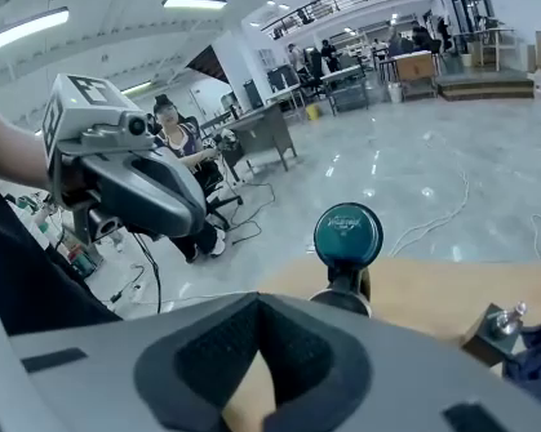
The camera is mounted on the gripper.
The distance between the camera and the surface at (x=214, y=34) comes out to 10.6 feet.
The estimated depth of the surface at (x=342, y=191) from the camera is 5.0 feet.
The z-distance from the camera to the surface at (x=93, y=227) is 0.5 feet.
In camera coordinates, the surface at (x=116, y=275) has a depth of 6.4 feet.
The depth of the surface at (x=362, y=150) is 6.4 feet.
